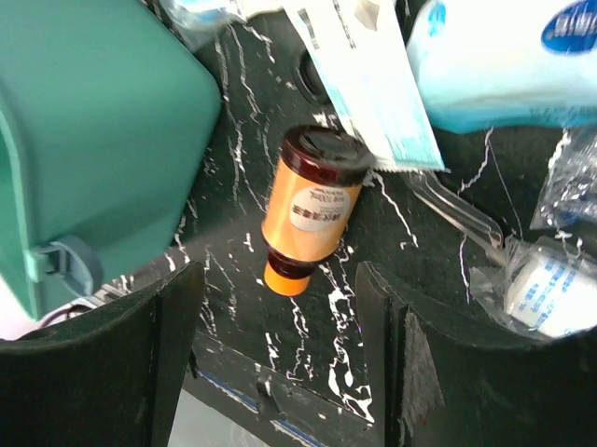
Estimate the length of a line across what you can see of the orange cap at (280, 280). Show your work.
True size ≈ 2.6 cm
Edge pixels: (264, 275), (305, 289)
Size in pixels = √((305 − 264)² + (289 − 275)²) = 43 px
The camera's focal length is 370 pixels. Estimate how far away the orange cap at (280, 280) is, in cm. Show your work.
Distance = focal length × true size ÷ size in pixels = 370 × 2.6 ÷ 43 = 22.4 cm
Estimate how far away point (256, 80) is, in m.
0.22
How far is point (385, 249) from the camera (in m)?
0.21
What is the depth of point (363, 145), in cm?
18.6
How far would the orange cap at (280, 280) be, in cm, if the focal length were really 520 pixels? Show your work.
Distance = focal length × true size ÷ size in pixels = 520 × 2.6 ÷ 43 = 31.4 cm
